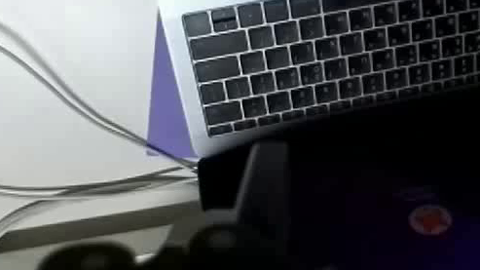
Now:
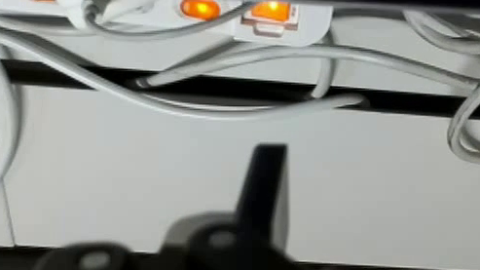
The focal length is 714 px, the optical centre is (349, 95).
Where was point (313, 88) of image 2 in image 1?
out of view
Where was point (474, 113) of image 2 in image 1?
out of view
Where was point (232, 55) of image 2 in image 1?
out of view
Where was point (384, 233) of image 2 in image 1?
out of view
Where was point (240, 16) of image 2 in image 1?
out of view
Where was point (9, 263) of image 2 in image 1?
out of view
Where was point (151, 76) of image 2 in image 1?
out of view
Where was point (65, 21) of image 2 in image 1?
out of view
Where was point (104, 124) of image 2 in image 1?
out of view
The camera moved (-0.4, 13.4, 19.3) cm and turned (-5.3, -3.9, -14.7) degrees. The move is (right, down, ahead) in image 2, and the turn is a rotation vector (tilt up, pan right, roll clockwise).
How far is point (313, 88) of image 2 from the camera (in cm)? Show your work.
Match in image 1: out of view, so can't triangulate
Estimated depth ≈ 49.7 cm
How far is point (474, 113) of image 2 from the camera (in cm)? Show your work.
Match in image 1: out of view, so can't triangulate
Estimated depth ≈ 51.2 cm
